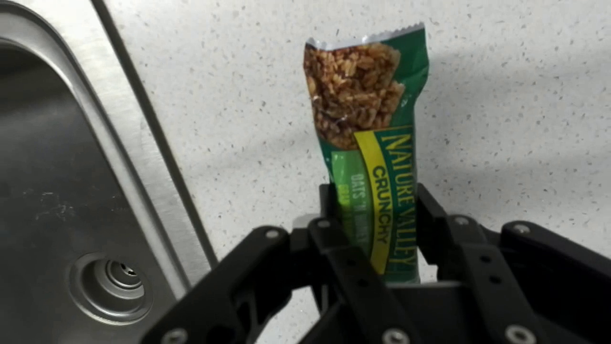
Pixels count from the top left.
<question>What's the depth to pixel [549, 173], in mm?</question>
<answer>237</answer>
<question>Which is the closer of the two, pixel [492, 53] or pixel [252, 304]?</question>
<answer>pixel [252, 304]</answer>
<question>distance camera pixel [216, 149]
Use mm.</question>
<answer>243</answer>
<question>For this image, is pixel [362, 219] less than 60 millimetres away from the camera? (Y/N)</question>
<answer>N</answer>
